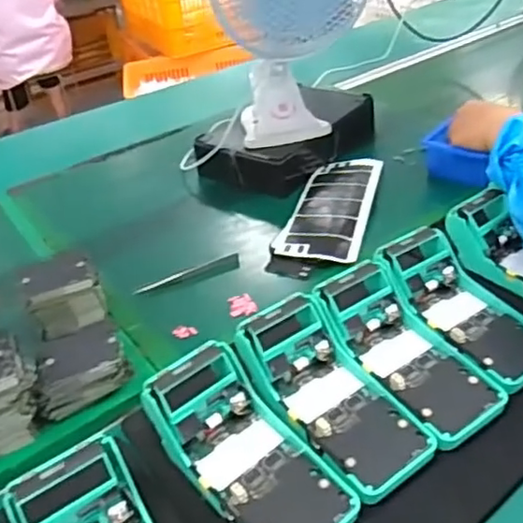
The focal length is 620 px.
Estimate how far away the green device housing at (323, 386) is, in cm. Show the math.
Endpoints: (259, 312), (404, 481)
True size ≈ 18.3 cm
Size in the image = sqrt((404 - 259)^2 + (481 - 312)^2) = 223 px
Depth = focal length * true size / size in the image = 620 * 18.3 / 223 = 50.9 cm
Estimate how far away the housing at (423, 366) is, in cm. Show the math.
Endpoints: (333, 277), (480, 430)
True size ≈ 18.4 cm
Size in the image = sqrt((480 - 333)^2 + (430 - 277)^2) = 212 px
Depth = focal length * true size / size in the image = 620 * 18.4 / 212 = 53.8 cm
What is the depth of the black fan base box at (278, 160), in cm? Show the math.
Endpoints: (199, 175), (370, 95)
True size ≈ 27.9 cm
Size in the image = sqrt((370 - 199)^2 + (175 - 95)^2) = 189 px
Depth = focal length * true size / size in the image = 620 * 27.9 / 189 = 91.5 cm
